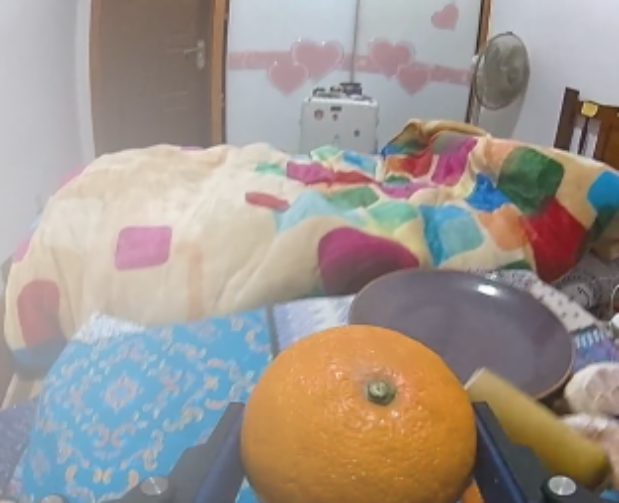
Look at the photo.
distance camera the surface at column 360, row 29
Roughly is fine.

The camera is 1869 millimetres from the surface at column 360, row 29.

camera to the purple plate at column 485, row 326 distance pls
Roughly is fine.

Depth: 316 millimetres.

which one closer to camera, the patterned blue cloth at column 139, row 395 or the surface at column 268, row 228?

I'd say the patterned blue cloth at column 139, row 395.

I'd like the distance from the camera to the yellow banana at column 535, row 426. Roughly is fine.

I'd estimate 167 millimetres.

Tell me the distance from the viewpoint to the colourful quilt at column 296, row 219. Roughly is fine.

Close to 568 millimetres.

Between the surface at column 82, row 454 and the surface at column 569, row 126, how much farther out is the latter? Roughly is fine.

Depth difference is 1216 millimetres.

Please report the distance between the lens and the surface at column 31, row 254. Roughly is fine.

544 millimetres from the camera.

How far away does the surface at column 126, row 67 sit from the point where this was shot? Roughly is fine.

The surface at column 126, row 67 sits about 2208 millimetres away.

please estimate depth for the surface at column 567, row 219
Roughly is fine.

The camera is 614 millimetres from the surface at column 567, row 219.

